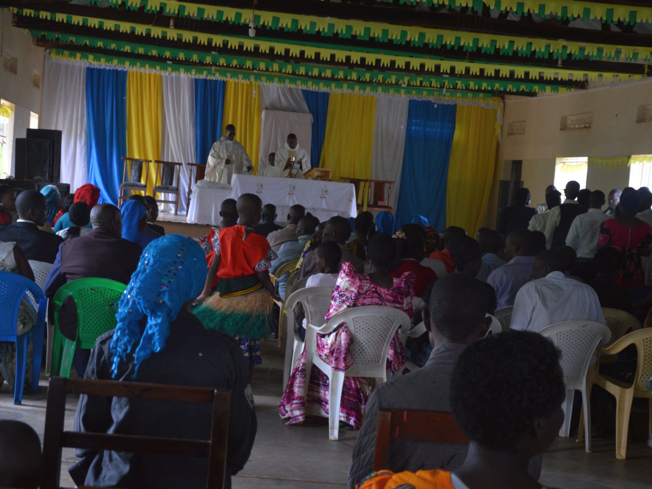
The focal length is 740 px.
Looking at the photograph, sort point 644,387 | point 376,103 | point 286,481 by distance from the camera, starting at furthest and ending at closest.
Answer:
point 376,103 > point 644,387 > point 286,481

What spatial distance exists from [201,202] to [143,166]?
12.8 feet

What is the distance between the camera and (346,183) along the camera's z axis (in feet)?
38.3

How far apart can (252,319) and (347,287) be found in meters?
0.77

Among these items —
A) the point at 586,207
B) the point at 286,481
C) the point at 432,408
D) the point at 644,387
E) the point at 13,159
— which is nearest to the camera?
the point at 432,408

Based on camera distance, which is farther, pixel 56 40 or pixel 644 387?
pixel 56 40

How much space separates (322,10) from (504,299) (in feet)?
14.7

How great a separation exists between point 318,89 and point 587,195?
760 centimetres

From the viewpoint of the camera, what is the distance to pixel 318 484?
326 centimetres

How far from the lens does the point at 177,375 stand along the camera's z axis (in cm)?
196

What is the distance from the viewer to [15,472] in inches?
54.3

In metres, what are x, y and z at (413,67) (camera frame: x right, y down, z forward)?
(1.32, -2.66, 11.17)

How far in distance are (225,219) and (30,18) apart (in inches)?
293

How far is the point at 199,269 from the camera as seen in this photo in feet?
6.95

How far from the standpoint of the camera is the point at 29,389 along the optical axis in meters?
4.30

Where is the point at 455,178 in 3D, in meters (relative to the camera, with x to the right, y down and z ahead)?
(2.81, -1.42, 16.01)

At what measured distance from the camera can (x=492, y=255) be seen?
5.72 metres

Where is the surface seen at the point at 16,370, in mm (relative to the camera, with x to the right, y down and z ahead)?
(-1697, 691, 4096)

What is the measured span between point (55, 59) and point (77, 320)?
460 inches

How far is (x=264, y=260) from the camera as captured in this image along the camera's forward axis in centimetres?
447

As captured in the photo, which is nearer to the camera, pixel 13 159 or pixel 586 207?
pixel 586 207

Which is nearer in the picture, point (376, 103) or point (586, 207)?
point (586, 207)

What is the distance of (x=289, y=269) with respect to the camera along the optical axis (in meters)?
5.97
